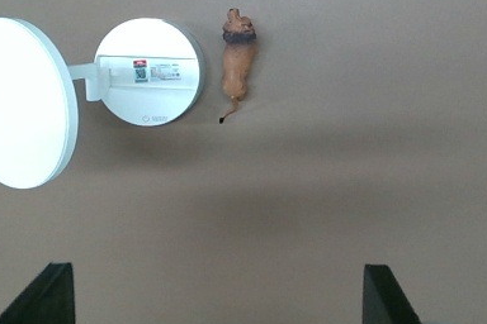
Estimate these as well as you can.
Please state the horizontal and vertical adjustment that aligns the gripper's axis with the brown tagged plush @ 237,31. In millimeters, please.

3 mm to the left, 92 mm up

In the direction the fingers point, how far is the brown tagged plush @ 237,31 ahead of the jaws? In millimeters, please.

326 mm

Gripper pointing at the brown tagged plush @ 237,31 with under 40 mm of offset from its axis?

nope

